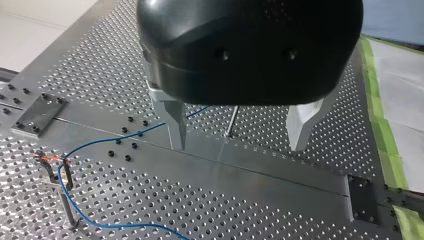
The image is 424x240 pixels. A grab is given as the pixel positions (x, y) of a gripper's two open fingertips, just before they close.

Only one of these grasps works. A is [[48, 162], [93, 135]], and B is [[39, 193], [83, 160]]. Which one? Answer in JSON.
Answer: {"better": "B", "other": "finger_hits_object"}

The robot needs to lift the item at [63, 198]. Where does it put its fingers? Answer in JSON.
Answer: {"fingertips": [[47, 191], [80, 166]]}

